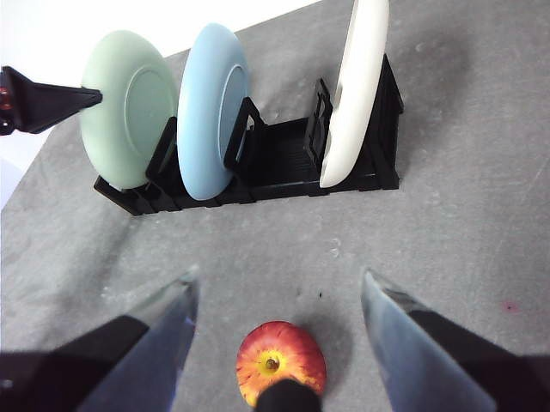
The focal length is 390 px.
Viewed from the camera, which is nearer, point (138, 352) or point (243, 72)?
point (138, 352)

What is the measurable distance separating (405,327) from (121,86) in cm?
44.7

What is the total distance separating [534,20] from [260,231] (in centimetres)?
39.0

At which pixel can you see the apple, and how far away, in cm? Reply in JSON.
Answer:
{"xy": [279, 361], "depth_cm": 30.2}

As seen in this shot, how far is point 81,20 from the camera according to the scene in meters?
0.807

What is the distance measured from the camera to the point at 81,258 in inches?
23.61

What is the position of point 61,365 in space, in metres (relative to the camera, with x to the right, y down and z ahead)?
(-0.034, 0.025, 0.061)

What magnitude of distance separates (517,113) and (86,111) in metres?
0.441

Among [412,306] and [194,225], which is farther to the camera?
[194,225]

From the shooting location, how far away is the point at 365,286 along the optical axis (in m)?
0.130

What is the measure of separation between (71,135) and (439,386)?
0.951 metres

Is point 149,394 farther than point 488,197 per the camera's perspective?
No

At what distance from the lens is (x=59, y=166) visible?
2.657 feet

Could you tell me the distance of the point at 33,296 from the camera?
60.5cm

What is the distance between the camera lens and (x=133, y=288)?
0.509 m

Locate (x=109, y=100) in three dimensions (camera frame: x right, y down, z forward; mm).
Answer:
(-192, -116, 434)

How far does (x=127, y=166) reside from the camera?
0.468m

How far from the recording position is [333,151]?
12.74 inches
